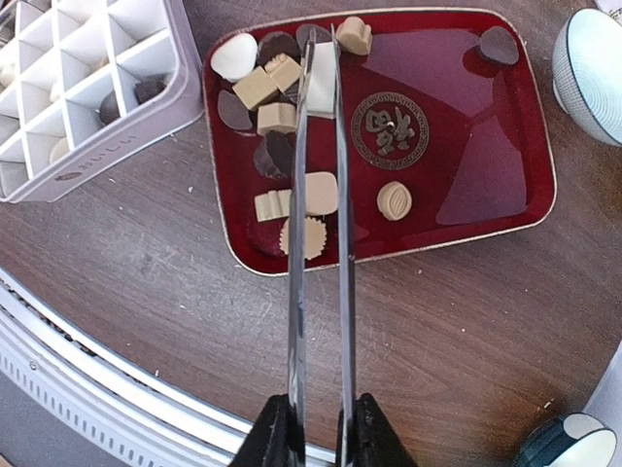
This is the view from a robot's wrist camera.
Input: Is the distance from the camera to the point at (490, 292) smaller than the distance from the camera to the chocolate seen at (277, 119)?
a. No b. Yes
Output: a
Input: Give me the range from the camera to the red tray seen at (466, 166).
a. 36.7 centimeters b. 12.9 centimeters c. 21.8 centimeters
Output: c
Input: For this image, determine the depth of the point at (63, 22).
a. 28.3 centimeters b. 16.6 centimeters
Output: b
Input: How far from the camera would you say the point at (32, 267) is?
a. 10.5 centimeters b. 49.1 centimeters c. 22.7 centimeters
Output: c
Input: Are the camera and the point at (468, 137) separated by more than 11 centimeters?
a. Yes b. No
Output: a
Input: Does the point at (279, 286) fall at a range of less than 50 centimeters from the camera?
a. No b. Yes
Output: b
